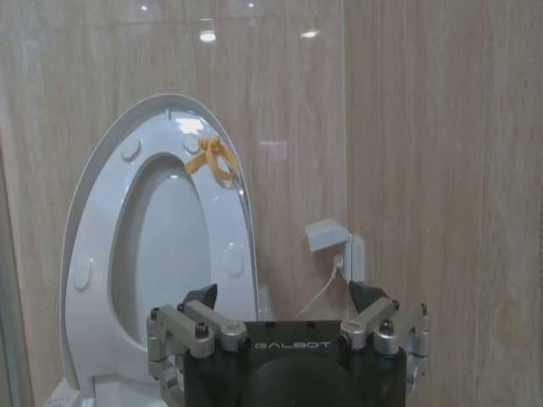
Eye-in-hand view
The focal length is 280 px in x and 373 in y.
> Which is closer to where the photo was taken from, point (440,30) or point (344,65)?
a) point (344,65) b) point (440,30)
b
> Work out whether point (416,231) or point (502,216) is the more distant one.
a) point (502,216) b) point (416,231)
b
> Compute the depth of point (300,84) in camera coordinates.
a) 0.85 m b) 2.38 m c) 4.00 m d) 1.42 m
a
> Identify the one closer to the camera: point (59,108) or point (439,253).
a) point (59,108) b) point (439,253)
b
